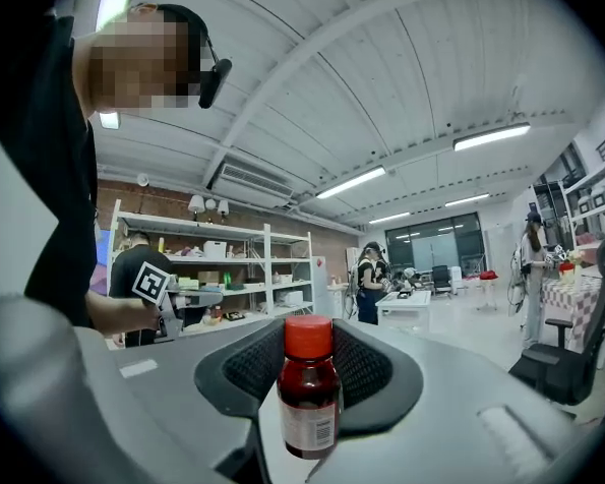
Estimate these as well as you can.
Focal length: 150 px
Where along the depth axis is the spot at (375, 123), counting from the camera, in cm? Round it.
147 cm

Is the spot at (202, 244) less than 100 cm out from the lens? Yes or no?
no

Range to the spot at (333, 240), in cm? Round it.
479 cm

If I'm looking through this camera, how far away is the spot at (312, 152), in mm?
2013 mm

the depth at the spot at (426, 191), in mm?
3013 mm

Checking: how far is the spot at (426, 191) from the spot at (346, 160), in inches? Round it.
98 in

